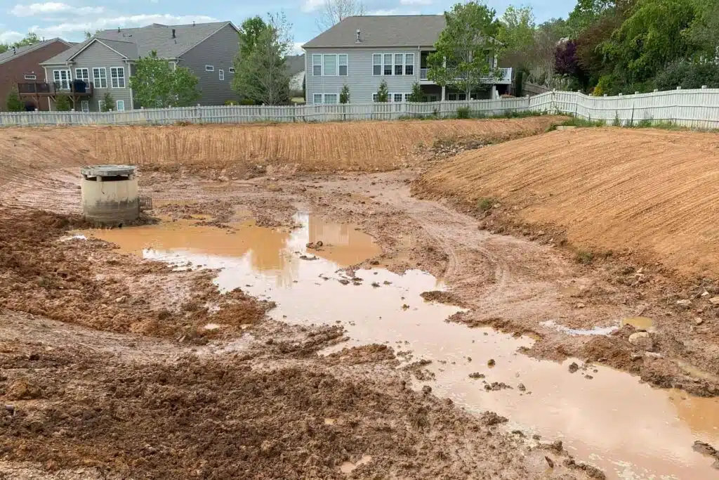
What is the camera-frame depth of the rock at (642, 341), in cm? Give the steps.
Edges: (629, 335), (653, 345)
True size across the view ≈ 34.8 cm
Size in the image = √((653 - 629)² + (345 - 335)²) = 26 px
Focal length ≈ 590 px
Depth = focal length · true size / size in the image = 590 · 34.8 / 26 = 789.7 cm
